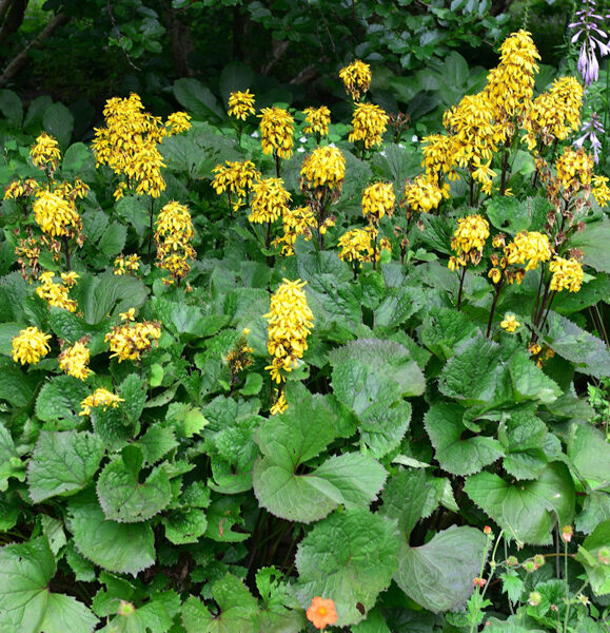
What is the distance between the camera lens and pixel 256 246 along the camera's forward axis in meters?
3.53

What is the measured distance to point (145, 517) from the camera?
208cm

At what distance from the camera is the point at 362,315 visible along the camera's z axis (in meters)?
3.03

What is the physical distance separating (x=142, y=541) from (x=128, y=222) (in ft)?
6.85

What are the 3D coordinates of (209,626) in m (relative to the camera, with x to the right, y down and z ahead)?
(-0.28, 0.91, 2.09)

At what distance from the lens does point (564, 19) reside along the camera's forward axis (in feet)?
24.3

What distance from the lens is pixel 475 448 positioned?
248cm

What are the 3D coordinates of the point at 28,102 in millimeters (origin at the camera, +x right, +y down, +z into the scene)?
(-2694, -2082, 6957)

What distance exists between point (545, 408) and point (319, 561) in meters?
1.11

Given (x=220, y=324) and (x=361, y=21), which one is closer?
(x=220, y=324)

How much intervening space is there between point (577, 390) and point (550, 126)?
125 cm

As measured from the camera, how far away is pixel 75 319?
8.63ft

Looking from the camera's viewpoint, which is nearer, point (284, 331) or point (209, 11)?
point (284, 331)

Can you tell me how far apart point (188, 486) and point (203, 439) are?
0.20m

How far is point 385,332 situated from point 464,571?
1.02 meters

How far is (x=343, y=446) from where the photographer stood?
8.18 feet

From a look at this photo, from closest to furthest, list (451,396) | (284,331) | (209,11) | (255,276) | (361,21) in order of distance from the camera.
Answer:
(284,331)
(451,396)
(255,276)
(361,21)
(209,11)

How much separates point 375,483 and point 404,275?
1243 millimetres

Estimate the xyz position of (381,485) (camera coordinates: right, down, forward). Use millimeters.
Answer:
(235, 518, 2182)

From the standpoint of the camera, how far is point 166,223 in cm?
288

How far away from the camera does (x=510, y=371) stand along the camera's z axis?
2537 mm

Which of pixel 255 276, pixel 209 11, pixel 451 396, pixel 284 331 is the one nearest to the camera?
pixel 284 331
